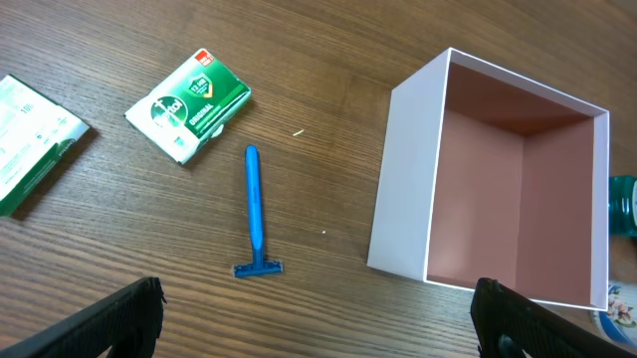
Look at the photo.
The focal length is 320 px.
Between saying the green soap box @ column 186, row 108 is on the photo's right and saying it is on the photo's left, which is accurate, the first or the second? the second
Rotate the picture 90 degrees clockwise: which edge, bottom or top, is the green soap box @ column 186, row 108 now closer to? top
